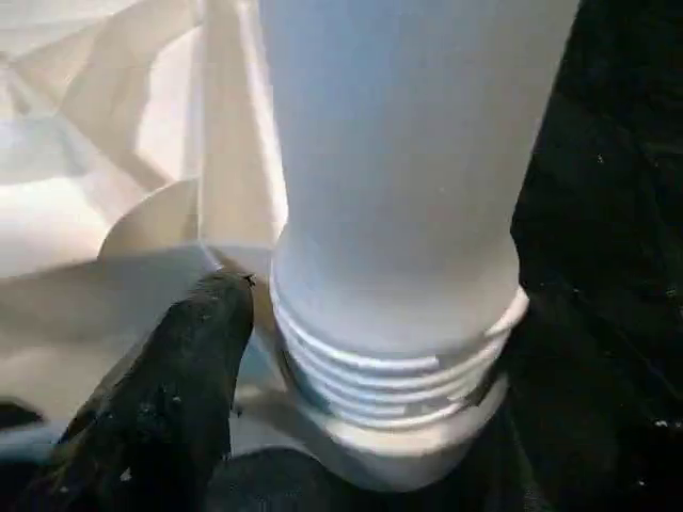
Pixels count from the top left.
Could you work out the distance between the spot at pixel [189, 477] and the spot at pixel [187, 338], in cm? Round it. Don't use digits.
two centimetres
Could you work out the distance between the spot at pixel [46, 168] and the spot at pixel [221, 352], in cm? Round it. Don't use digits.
twenty-two centimetres
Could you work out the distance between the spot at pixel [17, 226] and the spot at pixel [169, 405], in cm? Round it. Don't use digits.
nineteen centimetres
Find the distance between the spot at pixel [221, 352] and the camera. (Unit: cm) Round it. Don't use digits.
seven centimetres
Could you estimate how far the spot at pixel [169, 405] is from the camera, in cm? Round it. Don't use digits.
six centimetres
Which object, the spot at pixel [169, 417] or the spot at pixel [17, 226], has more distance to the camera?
the spot at pixel [17, 226]
